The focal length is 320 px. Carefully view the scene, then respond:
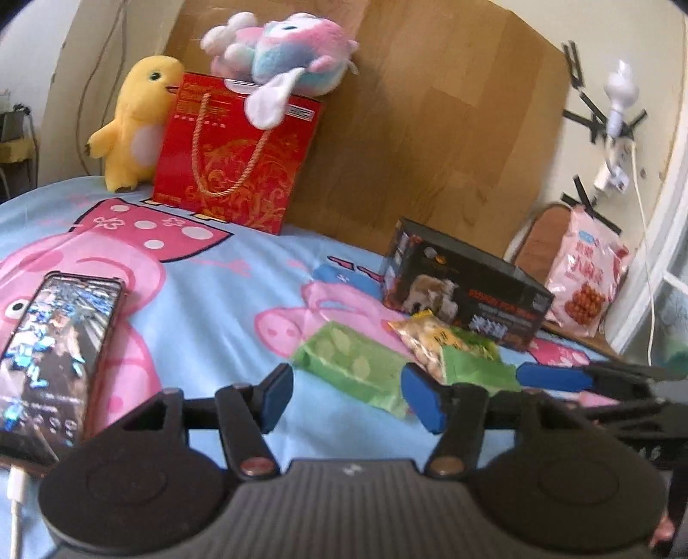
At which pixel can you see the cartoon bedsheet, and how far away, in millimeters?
[214,301], 240 millimeters

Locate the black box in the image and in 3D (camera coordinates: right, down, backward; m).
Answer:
(464, 287), at (0.121, -0.008, -0.330)

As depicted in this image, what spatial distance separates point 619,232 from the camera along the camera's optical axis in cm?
56.0

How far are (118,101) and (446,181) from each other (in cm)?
55.7

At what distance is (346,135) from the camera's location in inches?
18.86

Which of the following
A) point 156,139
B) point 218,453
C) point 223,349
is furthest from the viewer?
point 156,139

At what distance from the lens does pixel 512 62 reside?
0.399m

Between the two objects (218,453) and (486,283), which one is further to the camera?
(486,283)

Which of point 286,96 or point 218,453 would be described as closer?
point 218,453

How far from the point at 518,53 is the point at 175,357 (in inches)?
25.89

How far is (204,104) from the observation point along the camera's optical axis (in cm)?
33.6

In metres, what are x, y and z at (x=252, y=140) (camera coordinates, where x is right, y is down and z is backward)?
(-0.130, -0.202, -0.369)

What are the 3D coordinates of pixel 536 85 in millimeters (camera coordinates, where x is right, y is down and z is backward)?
(335, -381, -416)

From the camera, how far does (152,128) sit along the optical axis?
1.128ft

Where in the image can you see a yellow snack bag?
[430,344]

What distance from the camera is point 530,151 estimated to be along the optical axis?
18.57 inches

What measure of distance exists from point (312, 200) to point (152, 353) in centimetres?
41.3

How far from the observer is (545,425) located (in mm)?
79

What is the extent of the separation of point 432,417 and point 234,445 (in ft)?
0.218

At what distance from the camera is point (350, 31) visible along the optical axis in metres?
0.393
